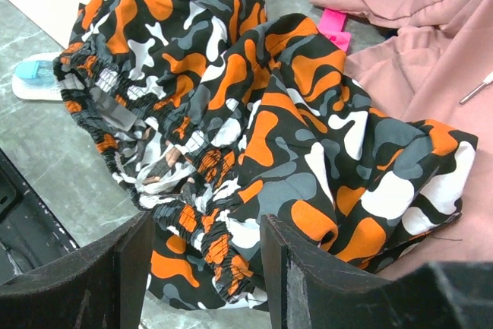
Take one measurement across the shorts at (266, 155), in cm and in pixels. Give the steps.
Physical span ≈ 29.2 cm
Edge pixels: (101, 155), (475, 155)
Apparent span = 475 − 101 = 374 px
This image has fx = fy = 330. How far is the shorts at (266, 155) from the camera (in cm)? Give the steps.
Depth = focal length × physical span ÷ apparent span = 330 × 29.2 ÷ 374 = 25.8 cm
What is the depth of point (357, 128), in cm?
25.9
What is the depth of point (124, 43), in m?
0.316
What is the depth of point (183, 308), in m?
0.291
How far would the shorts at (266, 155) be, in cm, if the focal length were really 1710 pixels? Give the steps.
Depth = focal length × physical span ÷ apparent span = 1710 × 29.2 ÷ 374 = 133.5 cm
